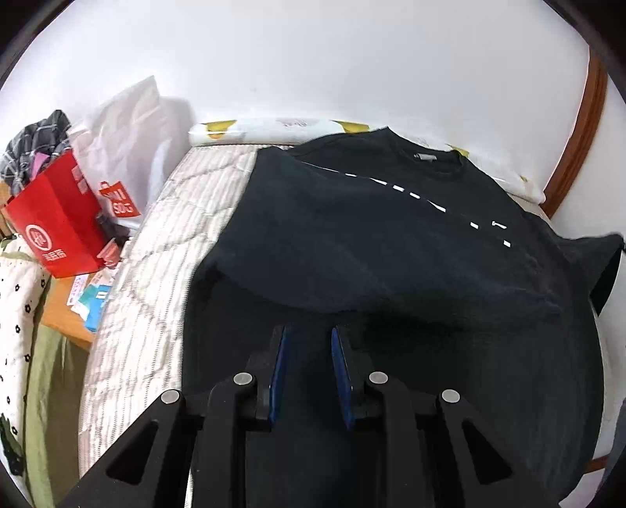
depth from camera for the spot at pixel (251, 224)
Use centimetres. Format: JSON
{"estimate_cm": 22.4}
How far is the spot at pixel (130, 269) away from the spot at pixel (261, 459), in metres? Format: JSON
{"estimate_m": 0.227}
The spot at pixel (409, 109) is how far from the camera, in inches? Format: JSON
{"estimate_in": 14.2}
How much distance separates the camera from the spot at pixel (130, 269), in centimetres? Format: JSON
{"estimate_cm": 21.1}
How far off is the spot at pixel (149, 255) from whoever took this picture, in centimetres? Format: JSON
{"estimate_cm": 22.4}
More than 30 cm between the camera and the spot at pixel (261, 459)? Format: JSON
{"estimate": false}
